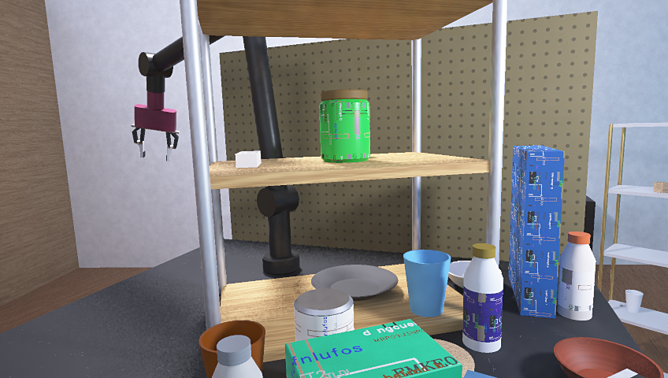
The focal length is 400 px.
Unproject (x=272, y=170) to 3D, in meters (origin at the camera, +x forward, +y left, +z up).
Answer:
(0.544, 0.083, 0.025)

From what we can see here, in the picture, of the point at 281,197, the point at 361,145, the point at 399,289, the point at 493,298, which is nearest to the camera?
the point at 493,298

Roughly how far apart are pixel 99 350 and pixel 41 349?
90 mm

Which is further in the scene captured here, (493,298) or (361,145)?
(361,145)

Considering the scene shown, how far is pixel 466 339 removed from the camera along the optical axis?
1.852ft

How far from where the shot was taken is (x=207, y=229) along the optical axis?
492mm

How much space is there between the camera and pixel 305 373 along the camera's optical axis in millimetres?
240

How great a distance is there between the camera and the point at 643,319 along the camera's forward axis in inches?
73.58

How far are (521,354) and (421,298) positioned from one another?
15.2 centimetres

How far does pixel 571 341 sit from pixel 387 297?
280mm

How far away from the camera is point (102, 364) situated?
0.550 meters

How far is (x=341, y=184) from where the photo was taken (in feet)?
3.620

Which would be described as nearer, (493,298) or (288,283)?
(493,298)

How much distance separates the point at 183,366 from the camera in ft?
1.766

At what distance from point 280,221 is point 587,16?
783 mm

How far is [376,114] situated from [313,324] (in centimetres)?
71.7

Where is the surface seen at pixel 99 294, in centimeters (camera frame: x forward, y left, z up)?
(78.9, 45.9, -20.7)

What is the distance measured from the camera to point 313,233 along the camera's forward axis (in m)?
1.155

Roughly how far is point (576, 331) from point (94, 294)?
85.1 centimetres

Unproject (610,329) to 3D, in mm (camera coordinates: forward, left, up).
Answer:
(601, -412, -210)

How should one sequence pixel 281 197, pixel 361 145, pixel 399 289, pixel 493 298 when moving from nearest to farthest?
pixel 493 298 < pixel 361 145 < pixel 399 289 < pixel 281 197

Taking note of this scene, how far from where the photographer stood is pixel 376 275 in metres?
0.773

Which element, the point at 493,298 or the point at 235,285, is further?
the point at 235,285
